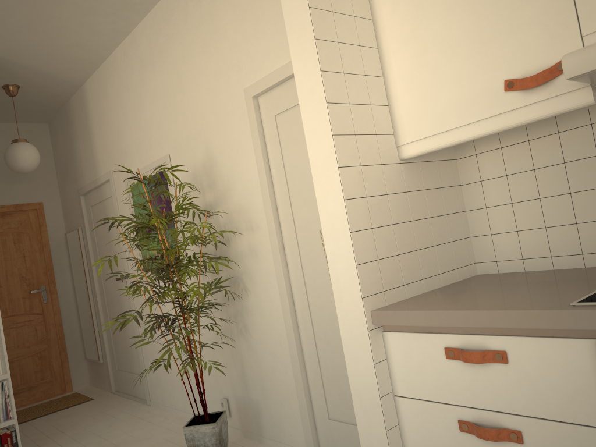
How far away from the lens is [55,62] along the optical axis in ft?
13.5

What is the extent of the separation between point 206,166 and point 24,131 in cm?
333

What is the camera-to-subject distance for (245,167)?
2919 millimetres

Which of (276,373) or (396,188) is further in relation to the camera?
(276,373)

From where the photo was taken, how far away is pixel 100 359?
16.8ft

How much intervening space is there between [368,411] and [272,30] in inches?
74.7

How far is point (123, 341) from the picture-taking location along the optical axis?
4.78 m

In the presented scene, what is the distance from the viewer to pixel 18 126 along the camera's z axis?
5.48 meters

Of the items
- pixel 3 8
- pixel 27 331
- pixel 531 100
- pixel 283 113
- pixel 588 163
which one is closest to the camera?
pixel 531 100

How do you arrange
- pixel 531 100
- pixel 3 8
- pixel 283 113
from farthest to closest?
1. pixel 3 8
2. pixel 283 113
3. pixel 531 100

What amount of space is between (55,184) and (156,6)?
2919mm

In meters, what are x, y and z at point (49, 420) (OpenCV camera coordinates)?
(-2.15, 1.74, 4.46)

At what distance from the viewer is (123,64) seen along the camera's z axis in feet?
13.2

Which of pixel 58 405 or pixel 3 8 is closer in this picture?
pixel 3 8

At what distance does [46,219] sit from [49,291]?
2.52 ft

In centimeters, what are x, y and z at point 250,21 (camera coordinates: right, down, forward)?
(-25, -105, 273)

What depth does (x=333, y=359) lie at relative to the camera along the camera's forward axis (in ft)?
8.49

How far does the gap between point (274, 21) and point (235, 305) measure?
1.65 meters

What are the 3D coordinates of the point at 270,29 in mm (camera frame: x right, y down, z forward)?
(-137, -960, 2613)

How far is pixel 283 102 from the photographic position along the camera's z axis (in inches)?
104

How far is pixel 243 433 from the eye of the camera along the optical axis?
10.7 feet

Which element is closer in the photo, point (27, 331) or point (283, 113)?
point (283, 113)

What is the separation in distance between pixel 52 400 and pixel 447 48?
5.20m
